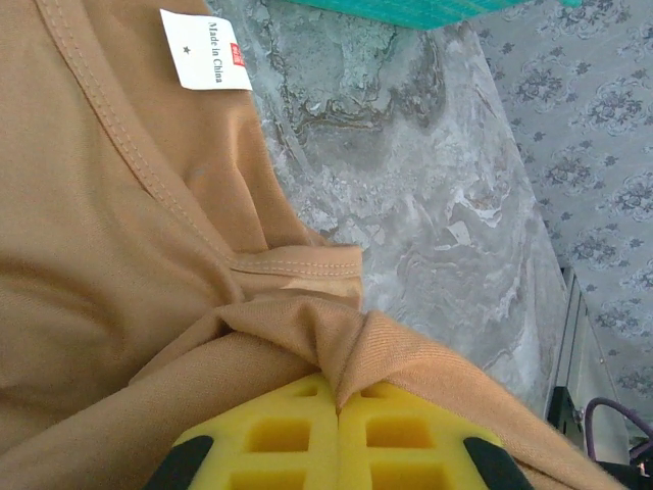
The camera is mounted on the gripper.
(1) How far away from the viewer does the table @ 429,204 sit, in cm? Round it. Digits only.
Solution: 28
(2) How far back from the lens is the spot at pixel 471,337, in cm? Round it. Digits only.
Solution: 29
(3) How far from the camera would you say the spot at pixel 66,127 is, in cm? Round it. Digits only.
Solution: 12
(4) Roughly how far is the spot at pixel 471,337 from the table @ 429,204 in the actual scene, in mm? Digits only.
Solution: 101
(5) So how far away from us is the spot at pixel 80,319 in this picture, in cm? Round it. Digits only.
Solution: 11
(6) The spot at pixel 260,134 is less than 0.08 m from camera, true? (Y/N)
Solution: N
